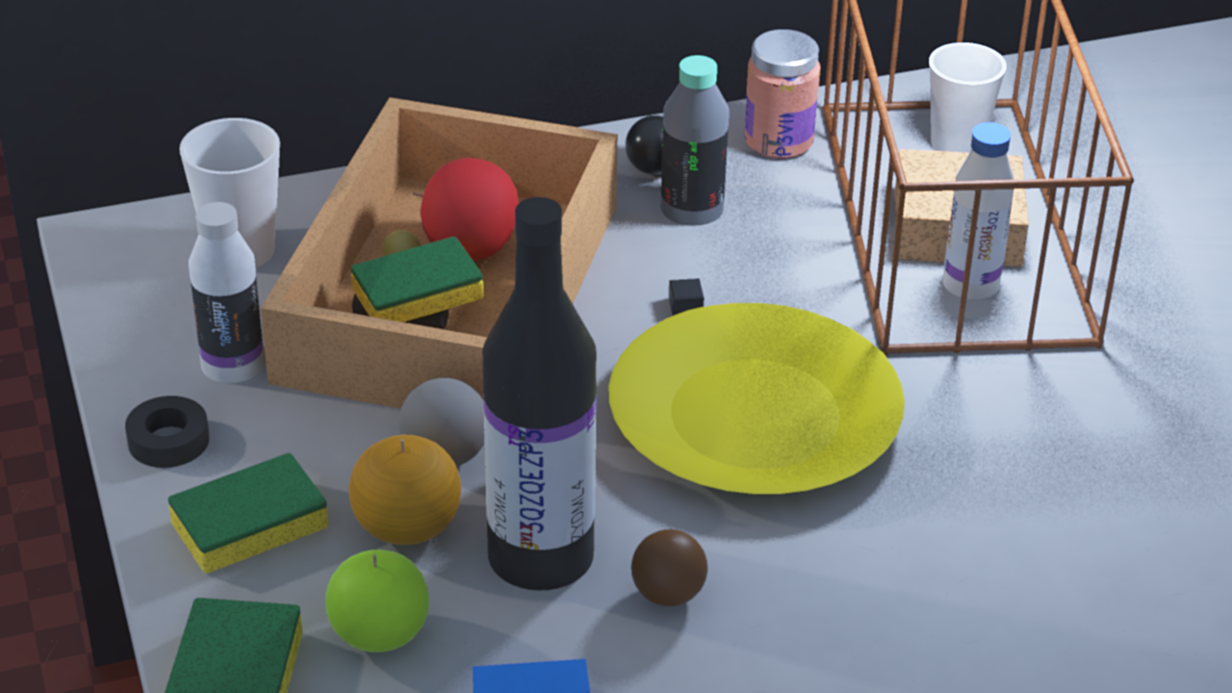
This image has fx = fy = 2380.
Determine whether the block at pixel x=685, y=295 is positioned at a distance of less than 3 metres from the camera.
Yes
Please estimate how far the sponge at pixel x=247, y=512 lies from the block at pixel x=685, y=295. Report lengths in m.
About 0.41 metres
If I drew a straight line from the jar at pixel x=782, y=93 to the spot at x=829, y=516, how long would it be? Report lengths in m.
About 0.46 metres
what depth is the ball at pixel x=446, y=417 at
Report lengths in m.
About 1.72 metres
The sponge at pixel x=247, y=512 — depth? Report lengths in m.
About 1.69 metres
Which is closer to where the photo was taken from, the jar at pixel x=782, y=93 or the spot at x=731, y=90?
The jar at pixel x=782, y=93
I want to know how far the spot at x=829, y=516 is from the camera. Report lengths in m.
About 1.73 metres
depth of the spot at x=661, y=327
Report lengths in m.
About 1.87 metres
